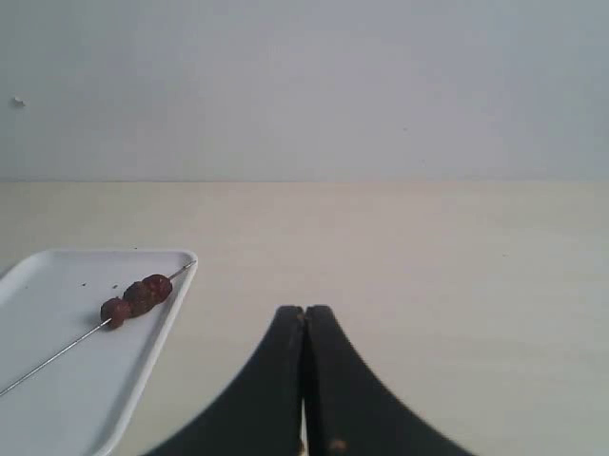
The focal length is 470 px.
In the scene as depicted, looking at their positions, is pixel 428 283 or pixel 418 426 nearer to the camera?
pixel 418 426

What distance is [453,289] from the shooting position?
0.465 m

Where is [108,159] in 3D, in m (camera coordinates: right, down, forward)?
(-0.294, -0.076, 0.711)

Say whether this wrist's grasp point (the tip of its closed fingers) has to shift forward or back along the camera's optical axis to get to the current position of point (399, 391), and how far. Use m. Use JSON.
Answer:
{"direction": "forward", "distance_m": 0.234}

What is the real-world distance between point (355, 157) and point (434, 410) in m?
0.408

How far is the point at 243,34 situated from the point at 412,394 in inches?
18.68

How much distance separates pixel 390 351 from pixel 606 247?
0.310m

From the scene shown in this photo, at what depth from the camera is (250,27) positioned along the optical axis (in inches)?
23.81

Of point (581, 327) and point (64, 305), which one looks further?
point (64, 305)

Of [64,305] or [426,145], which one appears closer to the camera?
[64,305]

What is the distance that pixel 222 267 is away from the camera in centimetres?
50.6

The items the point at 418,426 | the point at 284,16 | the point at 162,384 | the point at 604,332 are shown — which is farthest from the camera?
the point at 284,16

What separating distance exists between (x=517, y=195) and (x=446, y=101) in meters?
0.163

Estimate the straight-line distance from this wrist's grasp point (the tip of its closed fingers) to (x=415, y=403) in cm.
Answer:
26.4

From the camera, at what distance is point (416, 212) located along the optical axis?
24.03 inches

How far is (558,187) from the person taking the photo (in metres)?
0.669

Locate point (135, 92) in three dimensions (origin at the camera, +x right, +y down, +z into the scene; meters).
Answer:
(-0.234, -0.164, 0.659)

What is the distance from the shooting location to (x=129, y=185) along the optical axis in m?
0.709

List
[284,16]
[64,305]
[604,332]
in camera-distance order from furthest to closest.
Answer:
[284,16]
[64,305]
[604,332]

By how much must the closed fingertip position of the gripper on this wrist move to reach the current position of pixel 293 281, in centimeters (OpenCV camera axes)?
(-0.9, 4.2, 35.9)

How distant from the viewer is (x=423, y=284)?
1.548 ft

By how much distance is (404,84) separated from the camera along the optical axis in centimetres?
62.5

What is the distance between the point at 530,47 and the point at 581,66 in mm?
71

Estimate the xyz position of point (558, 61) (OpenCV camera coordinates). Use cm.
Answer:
(32.2, -18.8, 59.8)

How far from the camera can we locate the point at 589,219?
1.918 feet

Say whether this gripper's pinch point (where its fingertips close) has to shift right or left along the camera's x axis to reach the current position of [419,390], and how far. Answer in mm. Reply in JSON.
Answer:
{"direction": "right", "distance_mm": 88}

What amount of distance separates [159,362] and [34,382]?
0.094 metres
